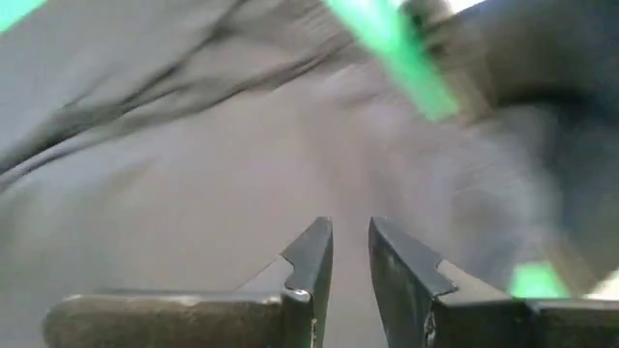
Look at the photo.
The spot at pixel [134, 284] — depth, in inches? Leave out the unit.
8.1
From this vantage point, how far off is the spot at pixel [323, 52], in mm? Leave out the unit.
309
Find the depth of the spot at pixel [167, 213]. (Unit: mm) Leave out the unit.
227
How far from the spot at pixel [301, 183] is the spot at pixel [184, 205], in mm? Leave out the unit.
89
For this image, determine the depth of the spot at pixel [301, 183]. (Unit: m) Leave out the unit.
0.246
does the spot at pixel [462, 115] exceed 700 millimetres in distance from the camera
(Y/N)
N
